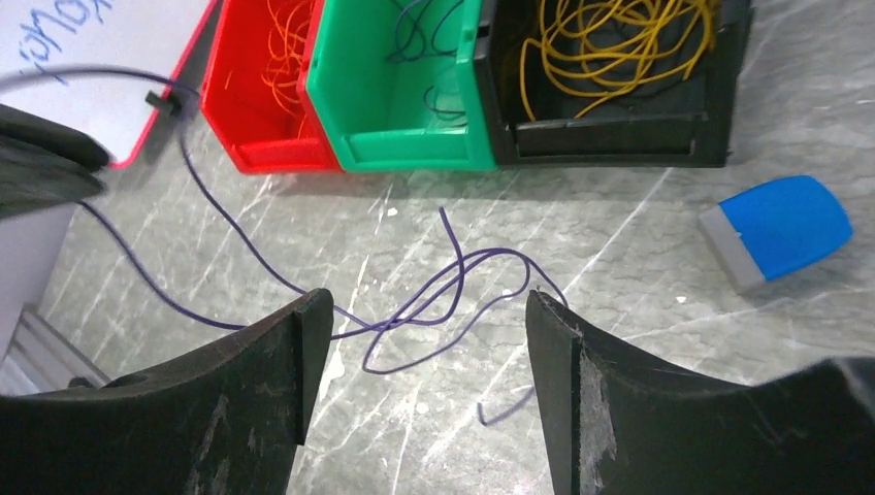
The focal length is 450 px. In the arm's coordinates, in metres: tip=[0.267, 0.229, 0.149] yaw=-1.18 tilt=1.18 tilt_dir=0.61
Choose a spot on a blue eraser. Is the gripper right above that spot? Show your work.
Blue eraser: at (773, 229)
Spot straight below the gripper: (546, 329)
Error right in the picture: about 0.116 m
Error up in the picture: about 0.040 m
Picture right, in the arm's axes = (cos(yaw), sin(yaw)) = (cos(-1.18), sin(-1.18)) = (0.381, -0.925)
Picture up, in the arm's axes = (-sin(yaw), cos(yaw)) = (0.925, 0.381)
Move = error right * picture right + error up * picture up = 0.116 * (0.381, -0.925) + 0.040 * (0.925, 0.381) = (0.081, -0.092) m
New position = tip + move = (0.267, 0.229) + (0.081, -0.092) = (0.348, 0.137) m
Length of the move = sqrt(0.081^2 + (-0.092)^2) = 0.123 m
Lined up (within 0.02 m)? 0.123 >= 0.02, so no
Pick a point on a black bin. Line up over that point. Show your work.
Black bin: at (663, 124)
Spot straight below the gripper: (546, 329)
Error right in the picture: about 0.077 m
Error up in the picture: about 0.093 m
Picture right, in the arm's axes = (cos(yaw), sin(yaw)) = (cos(-1.18), sin(-1.18)) = (0.381, -0.925)
Picture up, in the arm's axes = (-sin(yaw), cos(yaw)) = (0.925, 0.381)
Move = error right * picture right + error up * picture up = 0.077 * (0.381, -0.925) + 0.093 * (0.925, 0.381) = (0.115, -0.036) m
New position = tip + move = (0.267, 0.229) + (0.115, -0.036) = (0.382, 0.193) m
Length of the move = sqrt(0.115^2 + (-0.036)^2) = 0.121 m
Lined up before moving (within 0.02 m)? 0.121 >= 0.02, so no
